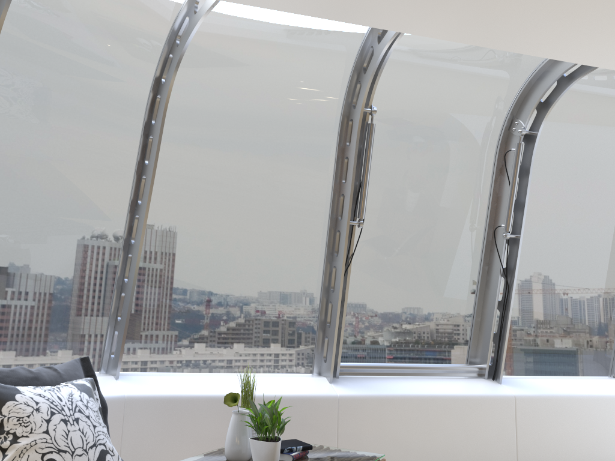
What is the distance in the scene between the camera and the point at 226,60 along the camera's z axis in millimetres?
3931

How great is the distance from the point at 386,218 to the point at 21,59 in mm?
2903

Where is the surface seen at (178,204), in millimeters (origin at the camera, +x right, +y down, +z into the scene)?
(-995, -202, 4115)

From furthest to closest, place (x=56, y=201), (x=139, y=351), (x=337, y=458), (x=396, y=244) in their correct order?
1. (x=396, y=244)
2. (x=139, y=351)
3. (x=56, y=201)
4. (x=337, y=458)

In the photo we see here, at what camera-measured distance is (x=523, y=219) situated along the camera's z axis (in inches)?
176

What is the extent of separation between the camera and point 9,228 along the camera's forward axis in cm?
346

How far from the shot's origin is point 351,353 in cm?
461

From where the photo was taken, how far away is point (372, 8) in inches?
117

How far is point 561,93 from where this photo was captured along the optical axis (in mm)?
4138

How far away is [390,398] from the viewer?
13.6ft

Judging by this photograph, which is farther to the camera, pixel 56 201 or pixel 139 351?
pixel 139 351

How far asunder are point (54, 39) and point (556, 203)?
4.30 metres

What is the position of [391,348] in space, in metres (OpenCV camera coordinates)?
(0.74, 1.04, 4.69)

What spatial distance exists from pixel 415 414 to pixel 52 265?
115 inches

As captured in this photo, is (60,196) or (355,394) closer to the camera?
(60,196)

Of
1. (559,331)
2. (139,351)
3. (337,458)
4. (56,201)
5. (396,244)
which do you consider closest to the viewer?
(337,458)

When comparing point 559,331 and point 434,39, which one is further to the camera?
point 559,331

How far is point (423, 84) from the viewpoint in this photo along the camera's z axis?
14.0 ft

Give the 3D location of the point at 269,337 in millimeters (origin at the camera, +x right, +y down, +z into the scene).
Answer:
(-312, 890, 4421)

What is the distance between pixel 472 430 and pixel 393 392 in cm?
74

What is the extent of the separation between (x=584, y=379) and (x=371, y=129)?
317 cm

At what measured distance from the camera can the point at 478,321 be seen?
4820 mm

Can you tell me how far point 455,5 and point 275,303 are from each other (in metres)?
2.59
